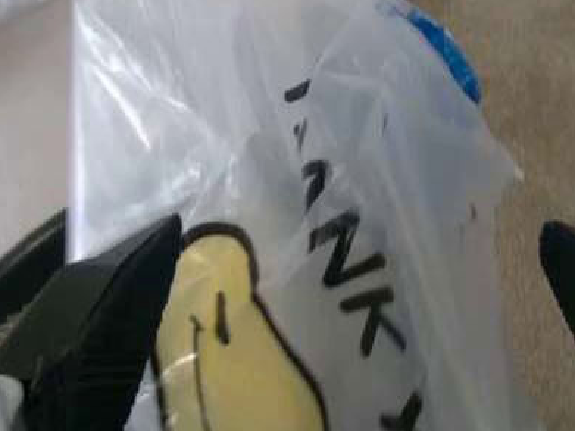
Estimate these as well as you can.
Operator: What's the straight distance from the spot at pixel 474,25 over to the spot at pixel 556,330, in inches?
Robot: 12.9 inches
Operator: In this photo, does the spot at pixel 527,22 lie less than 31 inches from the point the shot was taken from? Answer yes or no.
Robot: Yes
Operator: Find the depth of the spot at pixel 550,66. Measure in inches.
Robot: 22.2 inches
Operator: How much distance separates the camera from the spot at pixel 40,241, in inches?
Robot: 19.7 inches
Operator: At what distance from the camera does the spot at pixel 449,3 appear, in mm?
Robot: 639 millimetres
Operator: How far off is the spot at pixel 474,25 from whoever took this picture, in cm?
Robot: 61.3 centimetres
